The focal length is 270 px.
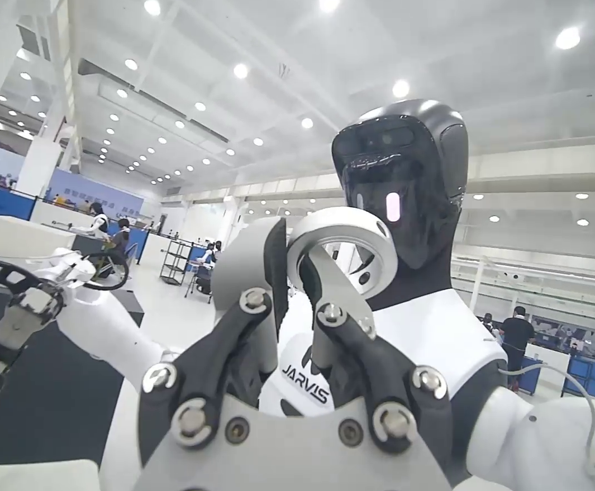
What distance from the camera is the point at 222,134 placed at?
21.199 ft

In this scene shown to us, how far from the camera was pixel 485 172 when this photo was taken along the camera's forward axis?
4852mm

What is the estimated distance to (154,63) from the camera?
192.99 inches

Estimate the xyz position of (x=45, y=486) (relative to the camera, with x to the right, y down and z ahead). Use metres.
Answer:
(-0.488, 0.467, 0.446)

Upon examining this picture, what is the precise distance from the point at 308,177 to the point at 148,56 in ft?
13.986

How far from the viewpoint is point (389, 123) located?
11.93 inches

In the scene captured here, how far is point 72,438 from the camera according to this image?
1.000 meters

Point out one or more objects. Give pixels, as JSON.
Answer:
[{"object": "metal ring", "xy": [348, 219]}]

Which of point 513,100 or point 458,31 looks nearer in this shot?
point 458,31

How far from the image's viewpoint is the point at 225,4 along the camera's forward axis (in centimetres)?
352.2

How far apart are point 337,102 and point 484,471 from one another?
17.155ft

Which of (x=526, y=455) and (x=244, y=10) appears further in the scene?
(x=244, y=10)

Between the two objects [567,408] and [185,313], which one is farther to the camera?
[185,313]

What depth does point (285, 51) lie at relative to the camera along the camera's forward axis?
13.163 feet

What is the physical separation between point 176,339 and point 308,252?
12.016 feet

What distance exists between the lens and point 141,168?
7.189 meters

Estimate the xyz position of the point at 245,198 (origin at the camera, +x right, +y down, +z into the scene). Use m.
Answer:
(-1.475, -1.349, 7.571)

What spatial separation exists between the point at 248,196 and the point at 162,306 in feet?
13.553
